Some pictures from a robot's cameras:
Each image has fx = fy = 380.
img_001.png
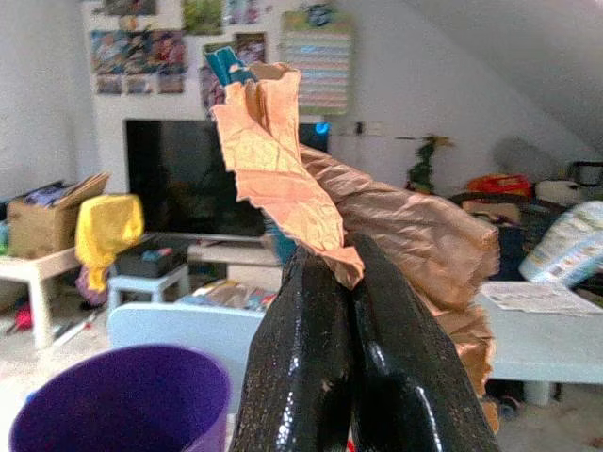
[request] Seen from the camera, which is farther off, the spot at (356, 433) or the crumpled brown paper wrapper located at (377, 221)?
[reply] the crumpled brown paper wrapper located at (377, 221)
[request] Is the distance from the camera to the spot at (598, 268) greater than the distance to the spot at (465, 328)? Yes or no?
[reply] yes
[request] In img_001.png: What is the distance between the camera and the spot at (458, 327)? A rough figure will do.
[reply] about 11 cm
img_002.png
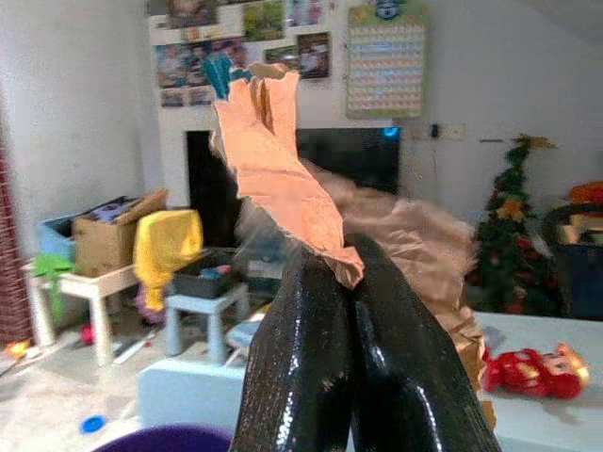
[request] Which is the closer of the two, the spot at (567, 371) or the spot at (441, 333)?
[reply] the spot at (441, 333)
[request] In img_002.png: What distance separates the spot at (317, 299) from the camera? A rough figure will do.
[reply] about 6 cm
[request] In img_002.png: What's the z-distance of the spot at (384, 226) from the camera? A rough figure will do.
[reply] about 12 cm
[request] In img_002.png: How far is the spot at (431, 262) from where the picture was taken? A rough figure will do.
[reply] about 12 cm
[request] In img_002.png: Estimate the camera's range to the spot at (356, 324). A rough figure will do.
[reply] about 6 cm
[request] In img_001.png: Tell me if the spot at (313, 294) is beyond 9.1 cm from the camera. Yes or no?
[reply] no
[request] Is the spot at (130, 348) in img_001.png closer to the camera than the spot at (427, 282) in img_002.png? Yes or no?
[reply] no
